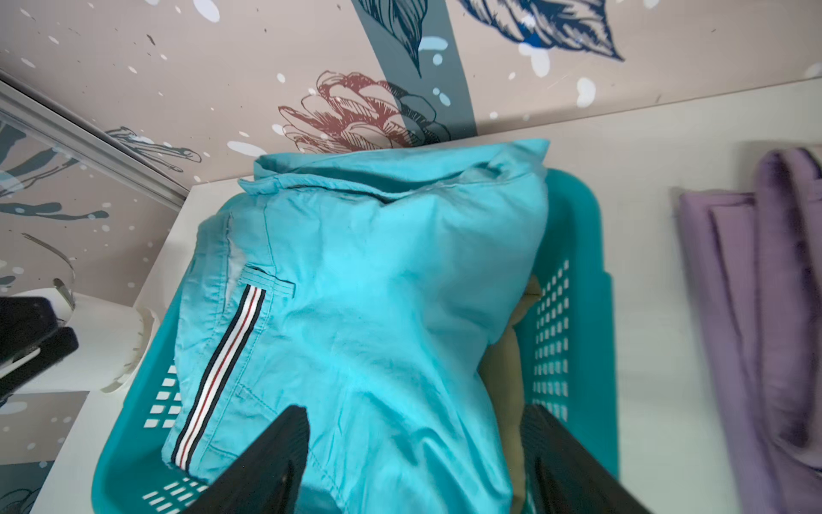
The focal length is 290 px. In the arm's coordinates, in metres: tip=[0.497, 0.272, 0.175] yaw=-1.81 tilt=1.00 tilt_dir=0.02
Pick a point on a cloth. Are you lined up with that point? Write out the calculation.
Cloth: at (355, 281)
Spot straight below the gripper: (460, 419)
Error right in the image ≈ -0.065 m
Error up in the image ≈ 0.077 m
Image right, in the arm's axes = (cos(yaw), sin(yaw)) = (cos(-1.81), sin(-1.81)) = (-0.237, -0.972)
Image up, in the arm's axes = (-sin(yaw), cos(yaw)) = (0.972, -0.237)
Move = error right * image right + error up * image up = -0.065 * (-0.237, -0.972) + 0.077 * (0.972, -0.237) = (0.090, 0.045) m
New position = tip + move = (0.497, 0.272) + (0.090, 0.045) = (0.587, 0.317) m
Distance to move = sqrt(0.090^2 + 0.045^2) = 0.101 m
Lined up (within 0.02 m)? 0.101 >= 0.02, so no
